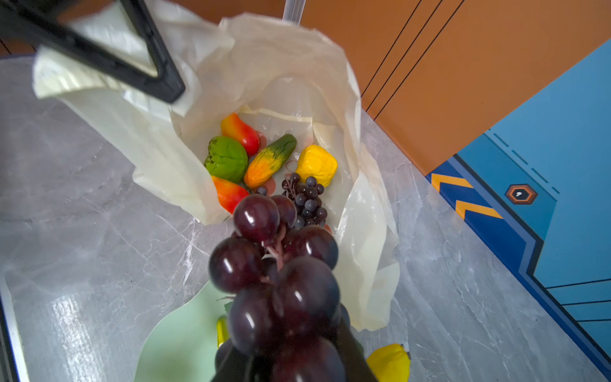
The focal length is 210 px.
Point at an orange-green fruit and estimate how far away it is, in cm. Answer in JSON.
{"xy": [269, 160], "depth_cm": 36.8}
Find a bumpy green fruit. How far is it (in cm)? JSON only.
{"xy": [226, 158], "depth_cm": 32.8}
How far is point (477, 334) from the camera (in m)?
0.38
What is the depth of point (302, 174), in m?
0.38
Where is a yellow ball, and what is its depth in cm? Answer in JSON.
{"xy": [316, 163], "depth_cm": 37.7}
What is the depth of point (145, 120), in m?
0.13
